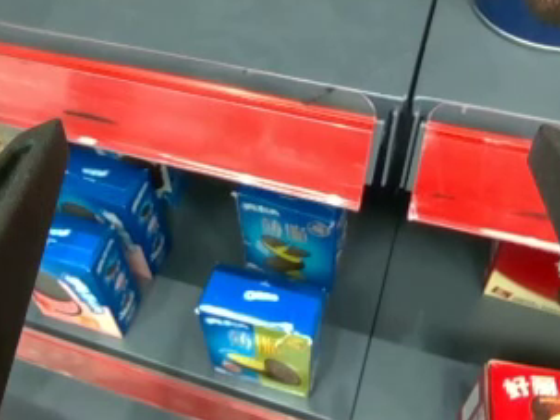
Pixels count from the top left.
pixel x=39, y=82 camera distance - 27 cm
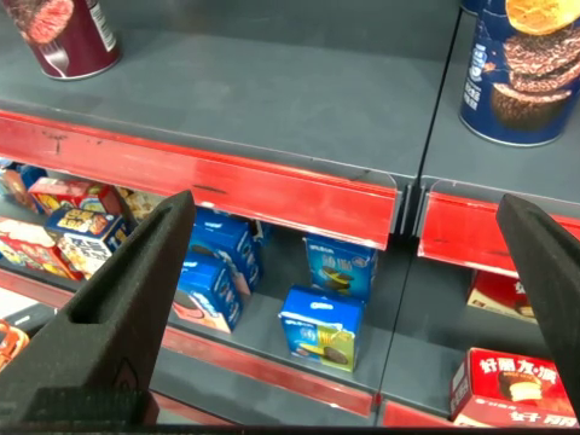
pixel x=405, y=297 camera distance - 59 cm
